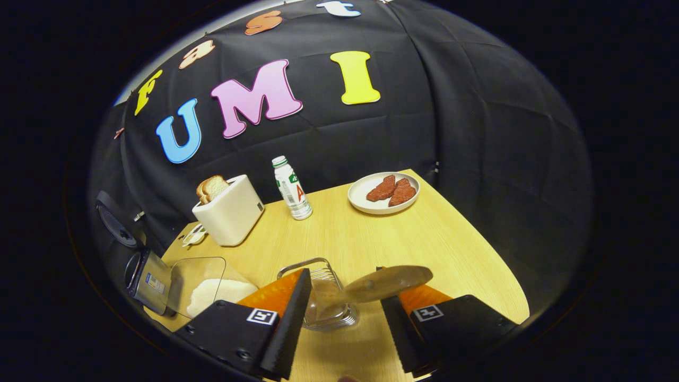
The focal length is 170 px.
Compare the depth of the wooden table at pixel column 451, row 249 and the small bottle at pixel column 292, row 188. Which is farther?
A. the wooden table
B. the small bottle
B. the small bottle
Are the camera and the plate at pixel column 360, row 192 separated by more than 200 millimeters?
A. No
B. Yes
B. Yes
What's the range from the camera to the white toaster at pixel column 229, row 212?
A. 115 millimeters
B. 214 millimeters
C. 399 millimeters
C. 399 millimeters
what is distance between the plate at pixel column 360, row 192 and the white toaster at pixel column 229, row 212
A. 389 millimeters
B. 677 millimeters
A. 389 millimeters
What distance separates the surface at column 251, row 133 from the camera?
A. 1073 millimeters
B. 576 millimeters
B. 576 millimeters
what is distance between the wooden table at pixel column 451, row 249 and the small bottle at pixel column 292, row 188
A. 394 millimeters
B. 556 millimeters
C. 1109 millimeters
D. 785 millimeters
A. 394 millimeters
